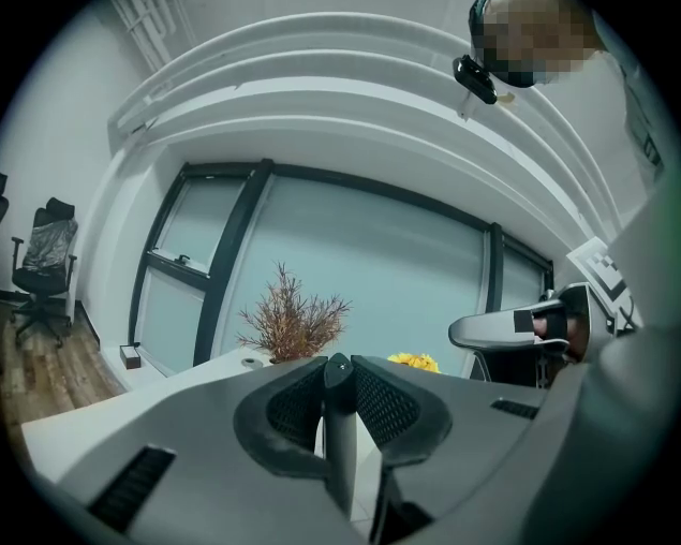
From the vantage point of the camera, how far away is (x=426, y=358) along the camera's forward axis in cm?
33.0

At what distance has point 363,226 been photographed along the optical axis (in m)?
0.933

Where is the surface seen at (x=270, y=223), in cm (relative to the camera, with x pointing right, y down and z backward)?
(-43.1, -30.4, -93.9)

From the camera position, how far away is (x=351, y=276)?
0.886 meters

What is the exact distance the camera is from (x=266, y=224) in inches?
36.91

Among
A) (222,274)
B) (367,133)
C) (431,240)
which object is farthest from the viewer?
(431,240)

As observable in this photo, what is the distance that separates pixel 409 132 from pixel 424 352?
123.9 centimetres

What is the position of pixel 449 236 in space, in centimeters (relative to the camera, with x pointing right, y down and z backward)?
(70.9, -23.5, -92.6)

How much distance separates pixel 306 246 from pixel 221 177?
2.967 feet

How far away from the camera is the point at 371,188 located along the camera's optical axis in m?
0.937

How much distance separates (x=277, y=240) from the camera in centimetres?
92.1

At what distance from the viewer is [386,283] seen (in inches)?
34.60

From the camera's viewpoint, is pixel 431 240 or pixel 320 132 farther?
pixel 431 240

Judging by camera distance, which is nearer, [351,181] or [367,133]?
[367,133]

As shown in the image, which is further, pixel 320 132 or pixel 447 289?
pixel 447 289

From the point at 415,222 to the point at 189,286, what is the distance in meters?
1.529

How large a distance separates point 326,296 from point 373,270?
0.974 ft

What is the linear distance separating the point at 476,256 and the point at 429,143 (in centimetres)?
77.7

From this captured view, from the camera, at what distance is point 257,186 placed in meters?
0.892

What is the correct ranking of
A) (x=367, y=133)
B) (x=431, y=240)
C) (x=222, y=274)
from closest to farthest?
(x=367, y=133) → (x=222, y=274) → (x=431, y=240)

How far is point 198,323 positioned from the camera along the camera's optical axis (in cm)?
73.9

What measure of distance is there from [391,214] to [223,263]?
1.037 meters

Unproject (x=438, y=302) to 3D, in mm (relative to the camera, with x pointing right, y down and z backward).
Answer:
(573, 172, -861)
